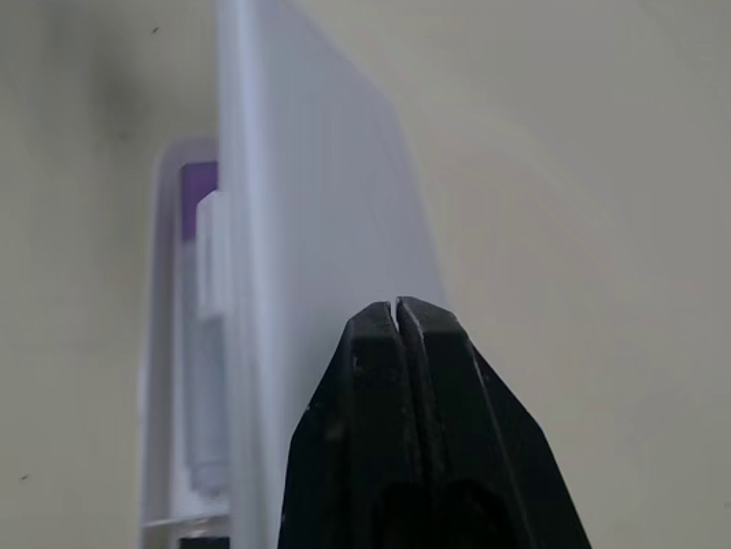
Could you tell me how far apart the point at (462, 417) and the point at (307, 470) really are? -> Between the point at (462, 417) and the point at (307, 470), the distance is 1.9 cm.
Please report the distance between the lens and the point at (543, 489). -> The photo places the point at (543, 489) at a depth of 6.0 cm.
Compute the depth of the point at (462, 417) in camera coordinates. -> From where the picture was taken, the point at (462, 417) is about 6.4 cm away.
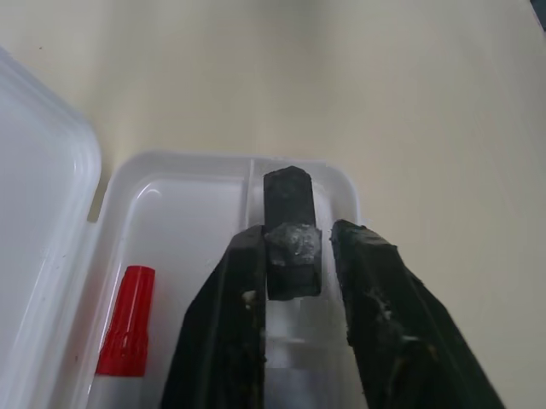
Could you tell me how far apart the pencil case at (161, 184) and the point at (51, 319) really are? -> Between the pencil case at (161, 184) and the point at (51, 319), the distance is 6.6 cm.
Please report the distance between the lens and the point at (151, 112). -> The photo places the point at (151, 112) at a depth of 17.4 cm.
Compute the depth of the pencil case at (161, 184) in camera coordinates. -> From where the picture was taken, the pencil case at (161, 184) is about 15.2 cm away.
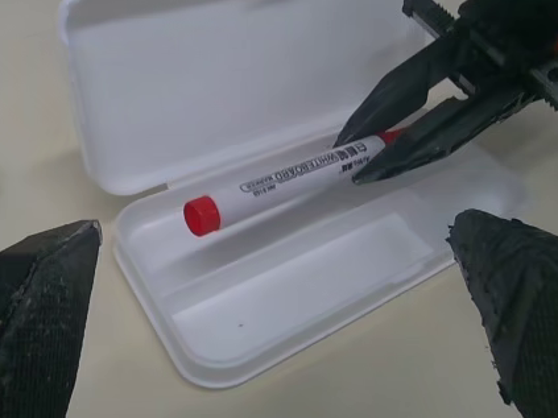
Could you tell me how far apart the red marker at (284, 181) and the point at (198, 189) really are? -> Between the red marker at (284, 181) and the point at (198, 189), the distance is 4.8 cm.
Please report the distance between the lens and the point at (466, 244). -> The photo places the point at (466, 244) at a depth of 10.0 cm.
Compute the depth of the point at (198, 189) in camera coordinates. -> From where the picture was taken, the point at (198, 189) is about 26.0 cm away.
